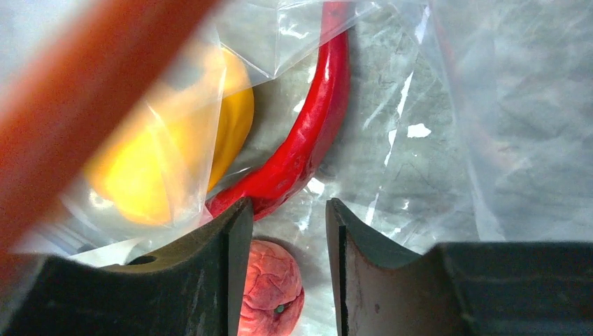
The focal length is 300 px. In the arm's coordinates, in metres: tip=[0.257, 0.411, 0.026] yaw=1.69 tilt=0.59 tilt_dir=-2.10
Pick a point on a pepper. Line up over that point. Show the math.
Pepper: pixel (278, 180)
Spot straight below the gripper: (290, 204)
Offset right in the image ≈ -0.002 m
Offset up in the image ≈ 0.017 m
Image right, in the arm's axes = (cos(yaw), sin(yaw)) = (cos(1.69), sin(1.69)) = (-0.119, 0.993)
Image up, in the arm's axes = (-sin(yaw), cos(yaw)) = (-0.993, -0.119)
Move = offset right * image right + offset up * image up = -0.002 * (-0.119, 0.993) + 0.017 * (-0.993, -0.119) = (-0.017, -0.004) m
Target = tip + move = (0.257, 0.411) + (-0.017, -0.004) = (0.240, 0.407) m
Distance to move = sqrt((-0.017)^2 + (-0.004)^2) = 0.017 m
Lined up already (within 0.02 m)? 0.017 < 0.02, so yes
